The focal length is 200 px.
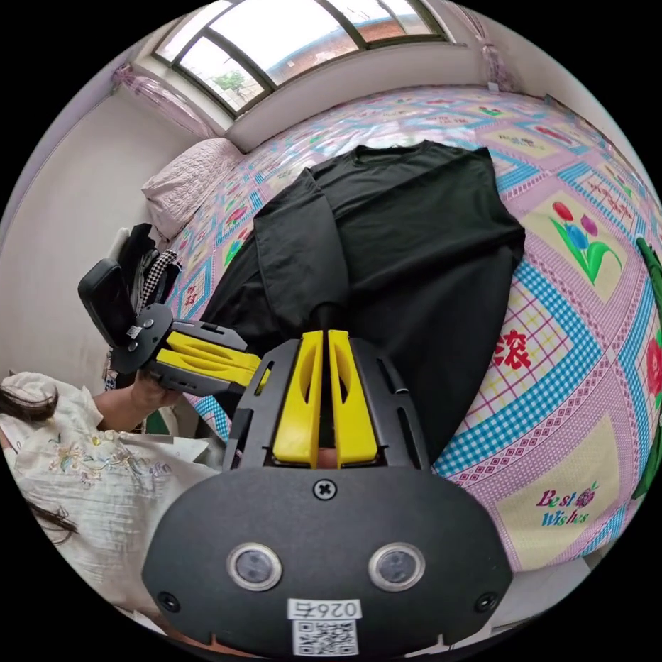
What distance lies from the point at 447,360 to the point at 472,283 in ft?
0.328

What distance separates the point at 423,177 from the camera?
0.983 ft

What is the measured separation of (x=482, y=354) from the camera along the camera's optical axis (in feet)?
0.564

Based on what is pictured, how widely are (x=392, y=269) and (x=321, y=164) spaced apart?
0.523 m

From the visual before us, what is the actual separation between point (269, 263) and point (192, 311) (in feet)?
1.318

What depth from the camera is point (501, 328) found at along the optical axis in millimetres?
179

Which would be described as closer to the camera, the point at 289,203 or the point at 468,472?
the point at 468,472

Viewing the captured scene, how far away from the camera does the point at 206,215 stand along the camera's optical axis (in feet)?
3.494

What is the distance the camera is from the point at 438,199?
0.270 meters

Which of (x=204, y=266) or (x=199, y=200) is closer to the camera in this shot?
(x=204, y=266)

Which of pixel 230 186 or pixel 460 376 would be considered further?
pixel 230 186

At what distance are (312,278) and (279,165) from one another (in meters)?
0.850

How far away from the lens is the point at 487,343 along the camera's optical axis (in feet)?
0.566

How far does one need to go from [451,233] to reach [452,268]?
64 millimetres

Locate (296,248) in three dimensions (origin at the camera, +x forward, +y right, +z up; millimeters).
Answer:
(355, -65, 155)

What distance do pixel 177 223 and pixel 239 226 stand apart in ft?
4.667

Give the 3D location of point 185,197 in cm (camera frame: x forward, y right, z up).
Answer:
(125.7, -128.3, 119.8)

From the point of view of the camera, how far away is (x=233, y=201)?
0.825 metres

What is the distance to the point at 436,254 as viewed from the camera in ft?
0.759

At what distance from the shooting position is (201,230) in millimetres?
964

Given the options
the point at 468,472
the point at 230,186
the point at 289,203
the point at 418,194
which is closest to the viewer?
the point at 468,472

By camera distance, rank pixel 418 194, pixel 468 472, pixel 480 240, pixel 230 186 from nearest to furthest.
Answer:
pixel 468 472 < pixel 480 240 < pixel 418 194 < pixel 230 186

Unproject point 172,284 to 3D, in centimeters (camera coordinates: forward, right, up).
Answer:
(84.9, -84.0, 25.7)
